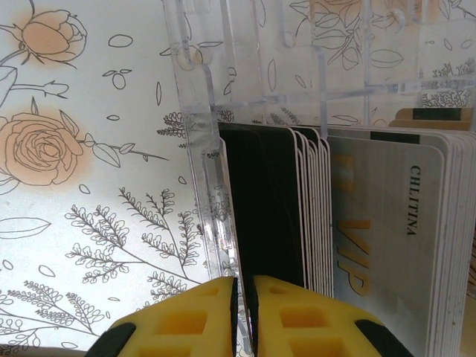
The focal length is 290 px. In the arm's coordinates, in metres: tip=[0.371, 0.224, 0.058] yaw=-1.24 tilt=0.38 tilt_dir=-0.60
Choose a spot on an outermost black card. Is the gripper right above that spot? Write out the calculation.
Outermost black card: pixel (260, 201)
Spot straight below the gripper: (213, 236)
Gap right in the picture ≈ 0.005 m
Gap up in the picture ≈ 0.029 m
Picture right, in the arm's axes = (cos(yaw), sin(yaw)) = (cos(-1.24), sin(-1.24)) = (0.325, -0.946)
Picture up, in the arm's axes = (-sin(yaw), cos(yaw)) = (0.946, 0.325)
Move = gap right × picture right + gap up × picture up = 0.005 × (0.325, -0.946) + 0.029 × (0.946, 0.325) = (0.029, 0.005) m
Goal = tip + move = (0.371, 0.224) + (0.029, 0.005) = (0.400, 0.229) m
Length of the move = √(0.029² + 0.005²) = 0.029 m
Lined up (within 0.02 m)? 0.029 ≥ 0.02, so no
